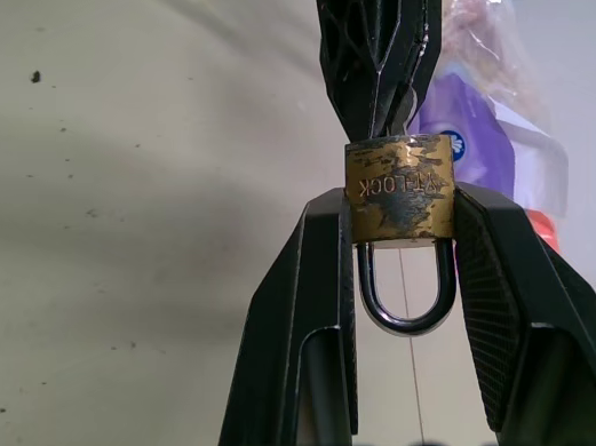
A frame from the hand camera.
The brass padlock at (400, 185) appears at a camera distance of 9.5 cm.
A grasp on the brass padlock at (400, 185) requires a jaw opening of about 2.3 cm.
